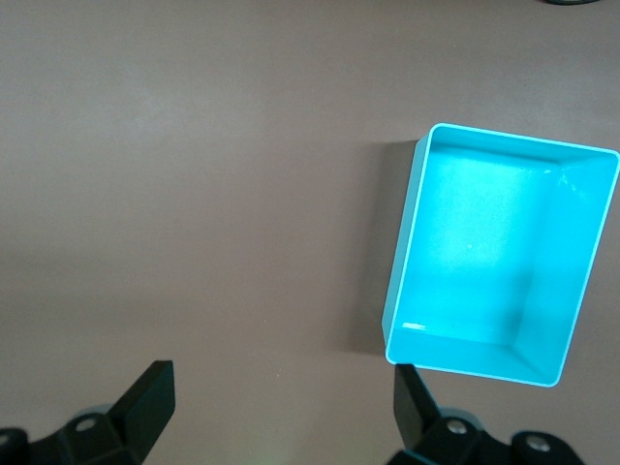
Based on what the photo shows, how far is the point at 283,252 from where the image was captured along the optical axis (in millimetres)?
588

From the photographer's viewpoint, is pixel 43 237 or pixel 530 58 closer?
pixel 530 58

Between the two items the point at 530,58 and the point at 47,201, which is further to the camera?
the point at 47,201

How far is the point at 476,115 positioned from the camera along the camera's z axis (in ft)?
1.801

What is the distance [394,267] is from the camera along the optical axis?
54.9cm

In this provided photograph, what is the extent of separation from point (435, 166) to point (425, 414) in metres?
0.497

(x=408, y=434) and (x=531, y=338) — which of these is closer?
(x=408, y=434)

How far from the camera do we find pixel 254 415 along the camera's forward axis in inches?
24.90

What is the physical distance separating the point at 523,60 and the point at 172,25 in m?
0.510

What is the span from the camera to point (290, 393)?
625 millimetres

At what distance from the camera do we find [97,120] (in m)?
0.562

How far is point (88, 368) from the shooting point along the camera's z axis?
0.626m

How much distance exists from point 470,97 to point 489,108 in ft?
0.108

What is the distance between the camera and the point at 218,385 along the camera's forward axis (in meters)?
0.625

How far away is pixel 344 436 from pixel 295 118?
1.733 feet

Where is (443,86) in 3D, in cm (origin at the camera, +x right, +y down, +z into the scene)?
(19.1, -21.5, 54.4)

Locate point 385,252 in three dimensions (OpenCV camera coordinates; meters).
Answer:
(0.113, 0.028, 0.584)

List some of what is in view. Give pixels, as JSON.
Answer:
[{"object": "bin", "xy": [401, 243]}]
